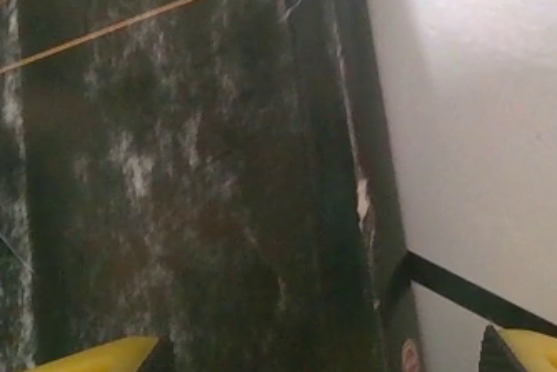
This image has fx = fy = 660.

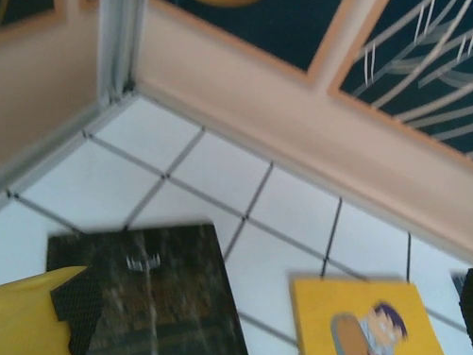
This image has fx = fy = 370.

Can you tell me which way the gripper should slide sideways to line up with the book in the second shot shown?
right
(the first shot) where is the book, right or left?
left
